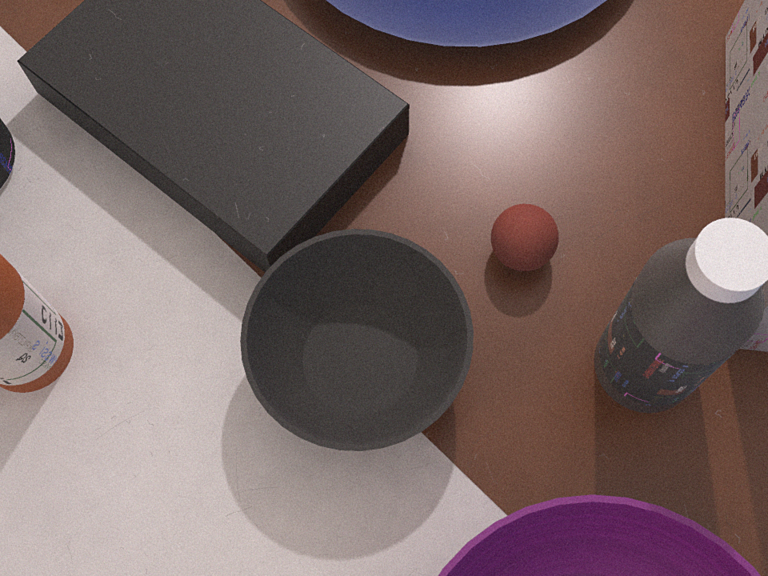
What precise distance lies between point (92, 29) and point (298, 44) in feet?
0.380

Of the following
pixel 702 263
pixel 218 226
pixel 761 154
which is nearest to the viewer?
pixel 702 263

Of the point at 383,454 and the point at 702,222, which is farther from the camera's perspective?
the point at 702,222

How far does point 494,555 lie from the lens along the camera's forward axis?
436 millimetres

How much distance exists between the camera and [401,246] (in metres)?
0.486

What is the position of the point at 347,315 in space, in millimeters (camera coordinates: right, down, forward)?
(-19, 14, 512)

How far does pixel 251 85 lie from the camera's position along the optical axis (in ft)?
1.735

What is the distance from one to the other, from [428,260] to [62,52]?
23.7 centimetres

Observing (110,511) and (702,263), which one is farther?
(110,511)

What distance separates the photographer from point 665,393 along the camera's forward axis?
459mm

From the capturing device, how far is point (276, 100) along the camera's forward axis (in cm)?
52.5

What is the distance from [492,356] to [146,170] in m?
0.211

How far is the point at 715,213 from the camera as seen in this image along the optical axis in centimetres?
53.4

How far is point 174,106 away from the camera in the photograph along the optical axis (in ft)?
1.721

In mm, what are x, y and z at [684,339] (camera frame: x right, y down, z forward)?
(122, 21, 398)

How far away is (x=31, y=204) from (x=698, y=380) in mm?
363

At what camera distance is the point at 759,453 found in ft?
1.599

